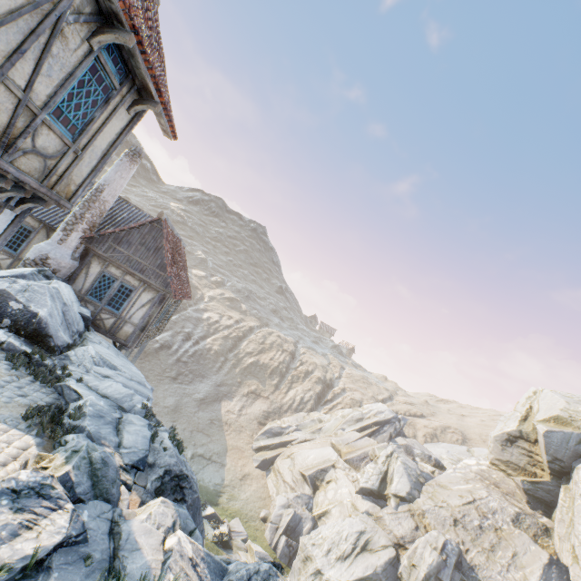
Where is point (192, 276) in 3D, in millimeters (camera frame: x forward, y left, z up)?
(61188, 20746, 2964)

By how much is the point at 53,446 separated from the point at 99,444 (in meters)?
0.76

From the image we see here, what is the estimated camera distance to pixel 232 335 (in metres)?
48.9

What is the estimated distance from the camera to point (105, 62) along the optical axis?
507 cm

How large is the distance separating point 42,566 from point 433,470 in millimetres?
30534

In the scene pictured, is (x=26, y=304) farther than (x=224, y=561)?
Yes

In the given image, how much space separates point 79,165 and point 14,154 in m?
1.34

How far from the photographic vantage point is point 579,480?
1875 cm

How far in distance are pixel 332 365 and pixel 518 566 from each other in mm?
43957

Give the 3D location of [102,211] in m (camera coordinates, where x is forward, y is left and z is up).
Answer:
(13.05, 8.46, 3.57)

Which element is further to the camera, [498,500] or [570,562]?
[498,500]

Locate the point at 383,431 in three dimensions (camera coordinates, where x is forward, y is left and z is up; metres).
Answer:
(31.22, -10.00, -15.17)

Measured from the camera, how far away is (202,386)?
1416 inches

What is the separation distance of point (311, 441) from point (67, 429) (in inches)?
1169

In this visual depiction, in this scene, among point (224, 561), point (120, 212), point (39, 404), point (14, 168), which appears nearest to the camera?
point (14, 168)

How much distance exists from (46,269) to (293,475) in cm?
2604

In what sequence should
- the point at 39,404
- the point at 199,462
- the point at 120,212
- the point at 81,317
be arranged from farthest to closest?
1. the point at 199,462
2. the point at 120,212
3. the point at 81,317
4. the point at 39,404

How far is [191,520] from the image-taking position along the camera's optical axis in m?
5.39

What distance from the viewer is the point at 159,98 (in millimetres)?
6324

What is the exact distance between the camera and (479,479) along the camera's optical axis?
78.0ft

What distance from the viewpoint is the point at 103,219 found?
14688mm

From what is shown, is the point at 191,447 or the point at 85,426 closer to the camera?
the point at 85,426

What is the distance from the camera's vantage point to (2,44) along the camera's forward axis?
3.67 meters
